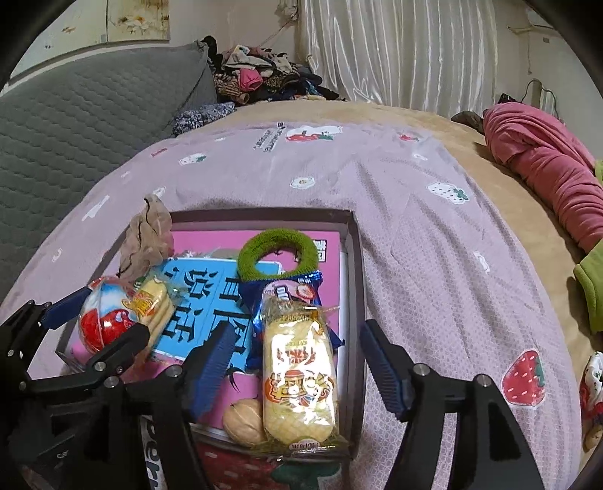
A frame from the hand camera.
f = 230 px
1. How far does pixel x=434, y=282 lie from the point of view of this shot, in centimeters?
around 20 cm
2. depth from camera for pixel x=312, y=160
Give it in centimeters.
around 38 cm
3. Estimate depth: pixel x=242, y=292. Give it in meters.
around 0.19 m
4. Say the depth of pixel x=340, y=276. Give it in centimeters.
around 21 cm
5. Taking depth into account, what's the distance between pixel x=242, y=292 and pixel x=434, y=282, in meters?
around 0.18 m
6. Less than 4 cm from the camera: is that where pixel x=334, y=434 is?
no
